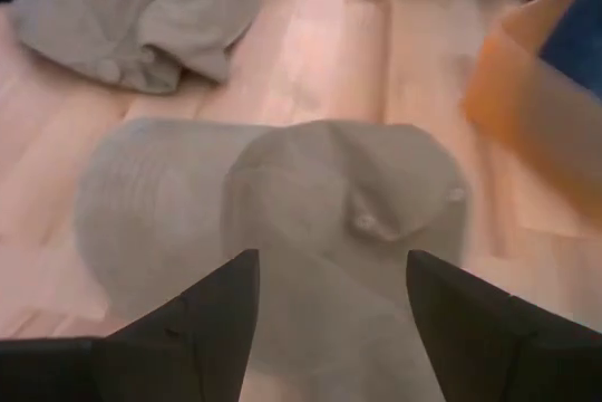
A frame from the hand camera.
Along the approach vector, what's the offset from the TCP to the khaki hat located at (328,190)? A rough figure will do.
around 3 inches
